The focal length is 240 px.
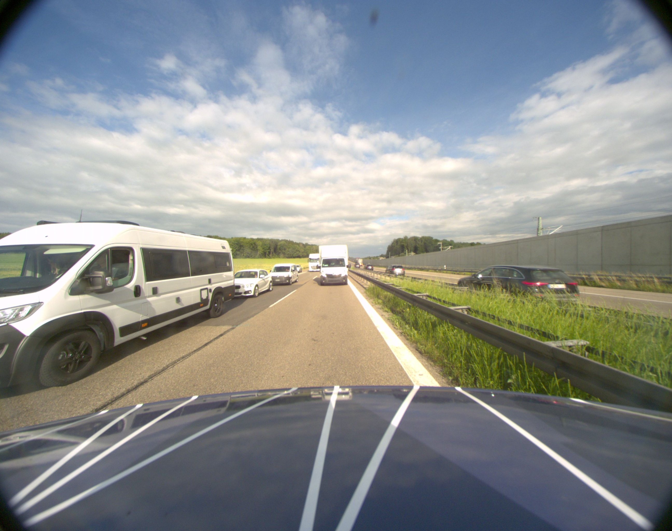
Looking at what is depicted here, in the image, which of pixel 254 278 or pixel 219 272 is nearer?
pixel 219 272

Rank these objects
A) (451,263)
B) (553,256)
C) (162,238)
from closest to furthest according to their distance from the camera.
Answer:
1. (162,238)
2. (553,256)
3. (451,263)

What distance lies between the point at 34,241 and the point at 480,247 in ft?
156

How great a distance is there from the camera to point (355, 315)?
7.61 m

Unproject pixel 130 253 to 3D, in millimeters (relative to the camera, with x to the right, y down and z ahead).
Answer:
(-3795, -275, 4326)

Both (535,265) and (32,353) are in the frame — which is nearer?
(32,353)

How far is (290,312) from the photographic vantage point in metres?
8.56

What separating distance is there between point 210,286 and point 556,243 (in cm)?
3485

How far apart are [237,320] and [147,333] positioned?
2995 millimetres

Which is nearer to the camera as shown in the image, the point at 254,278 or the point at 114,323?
the point at 114,323

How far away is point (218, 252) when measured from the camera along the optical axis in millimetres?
7625

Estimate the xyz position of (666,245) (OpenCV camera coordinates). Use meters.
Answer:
(24.83, -1.71, 17.79)

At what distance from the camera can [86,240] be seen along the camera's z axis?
12.8 ft

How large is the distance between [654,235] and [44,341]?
107 feet

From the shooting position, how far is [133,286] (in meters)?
4.30

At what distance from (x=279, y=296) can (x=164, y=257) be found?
8.12 m

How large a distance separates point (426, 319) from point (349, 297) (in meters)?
6.56

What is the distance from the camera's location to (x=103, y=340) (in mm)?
3674

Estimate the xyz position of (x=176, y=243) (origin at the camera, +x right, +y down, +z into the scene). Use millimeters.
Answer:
(-3877, -594, 5695)

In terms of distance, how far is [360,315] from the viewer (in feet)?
25.0

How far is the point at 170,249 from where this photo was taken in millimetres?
5436

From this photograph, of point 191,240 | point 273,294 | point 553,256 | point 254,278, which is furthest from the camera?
point 553,256

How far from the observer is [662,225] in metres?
18.0
